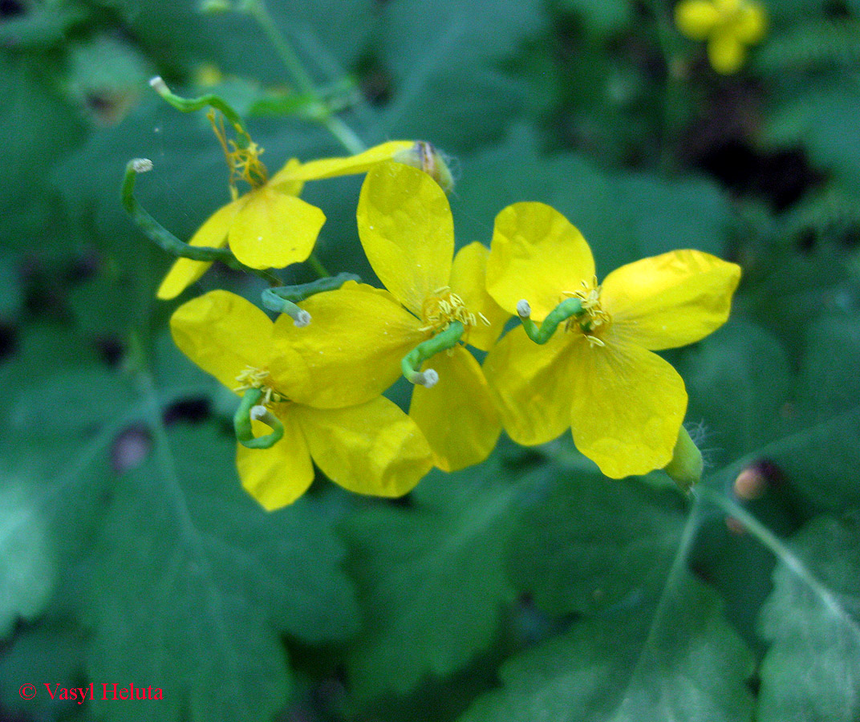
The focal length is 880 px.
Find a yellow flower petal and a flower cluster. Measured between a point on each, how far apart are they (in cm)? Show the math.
Yellow flower petal: pixel (346, 346), depth ≈ 7.0 cm
Flower cluster: pixel (439, 333), depth ≈ 7.2 cm
Gap across the image ≈ 0.8 cm
Depth gap = 7.2 − 7.0 = 0.2 cm
Total distance = √(gap across the image² + depth gap²) = √(0.8² + 0.2²) = 0.8 cm
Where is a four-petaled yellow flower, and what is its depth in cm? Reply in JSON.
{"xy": [408, 316], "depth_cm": 7.2}
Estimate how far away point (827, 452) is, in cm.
9.0
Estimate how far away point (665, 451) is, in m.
0.07
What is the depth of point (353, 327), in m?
0.07
